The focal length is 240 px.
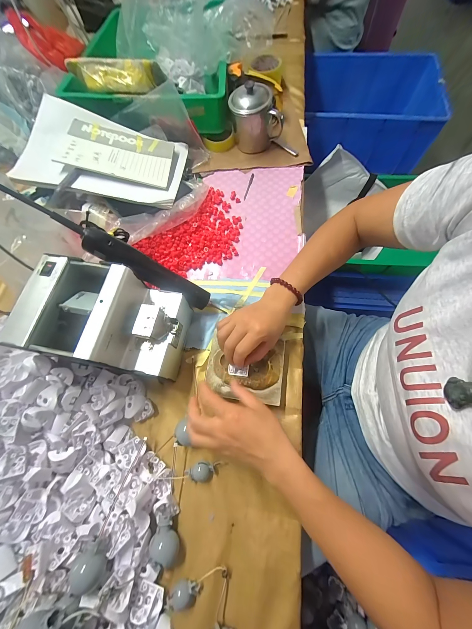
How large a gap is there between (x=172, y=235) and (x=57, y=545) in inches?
19.54

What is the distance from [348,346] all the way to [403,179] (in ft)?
2.849

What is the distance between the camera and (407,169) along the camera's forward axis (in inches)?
42.64

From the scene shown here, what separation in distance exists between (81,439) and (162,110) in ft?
2.280

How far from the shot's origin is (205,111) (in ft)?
1.881

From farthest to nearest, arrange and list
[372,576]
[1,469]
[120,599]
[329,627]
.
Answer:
[329,627], [1,469], [120,599], [372,576]

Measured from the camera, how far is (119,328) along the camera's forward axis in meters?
0.337

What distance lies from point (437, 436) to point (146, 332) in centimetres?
32.9

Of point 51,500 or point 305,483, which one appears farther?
point 51,500

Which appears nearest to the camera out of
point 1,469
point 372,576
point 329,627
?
point 372,576

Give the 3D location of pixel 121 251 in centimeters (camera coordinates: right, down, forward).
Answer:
(-16.9, -9.2, 35.3)

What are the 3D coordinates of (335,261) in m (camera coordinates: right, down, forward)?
(0.160, -0.085, 0.384)

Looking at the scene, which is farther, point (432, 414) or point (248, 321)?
point (248, 321)

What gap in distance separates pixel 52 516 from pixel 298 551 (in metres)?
0.314

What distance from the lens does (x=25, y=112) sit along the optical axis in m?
0.640

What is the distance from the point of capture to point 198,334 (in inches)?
16.64

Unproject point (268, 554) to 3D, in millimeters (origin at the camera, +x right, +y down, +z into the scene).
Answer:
(42, 305, 304)

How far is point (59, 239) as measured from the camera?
16.48 inches

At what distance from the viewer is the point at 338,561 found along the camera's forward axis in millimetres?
235

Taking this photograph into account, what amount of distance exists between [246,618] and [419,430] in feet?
0.999

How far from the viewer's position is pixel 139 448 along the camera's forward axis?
1.121 feet

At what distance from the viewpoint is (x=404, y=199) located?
293 millimetres

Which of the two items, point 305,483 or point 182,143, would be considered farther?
point 182,143
